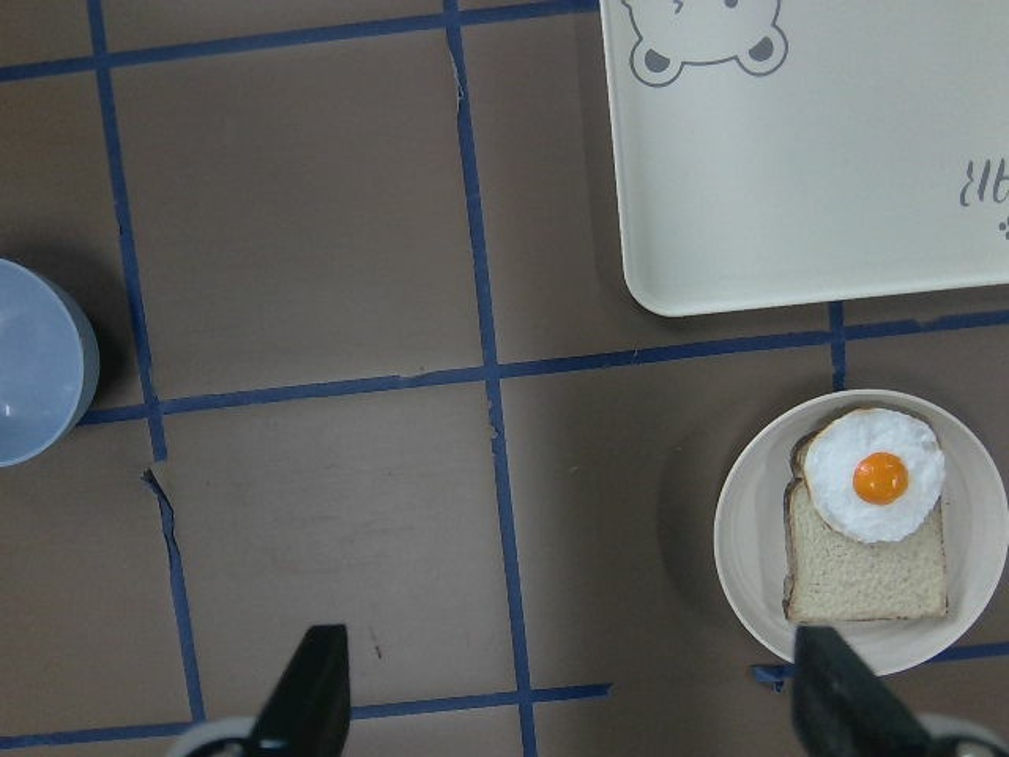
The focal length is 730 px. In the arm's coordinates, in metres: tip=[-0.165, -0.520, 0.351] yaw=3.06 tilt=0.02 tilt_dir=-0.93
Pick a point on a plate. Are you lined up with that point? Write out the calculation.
Plate: pixel (748, 516)
Going straight down, the gripper lands at: (534, 417)
Gap right in the picture ≈ 0.150 m
Gap up in the picture ≈ -0.072 m
Picture right, in the arm's axes = (cos(yaw), sin(yaw)) = (cos(3.06), sin(3.06)) = (-0.997, 0.082)
Picture up, in the arm's axes = (-sin(yaw), cos(yaw)) = (-0.082, -0.997)
Move = gap right × picture right + gap up × picture up = 0.150 × (-0.997, 0.082) + (-0.072) × (-0.082, -0.997) = (-0.144, 0.084) m
Target = tip + move = (-0.165, -0.520) + (-0.144, 0.084) = (-0.309, -0.436) m
Distance to move = √((-0.144)² + 0.084²) = 0.167 m
Lined up (within 0.02 m)? 0.167 ≥ 0.02, so no
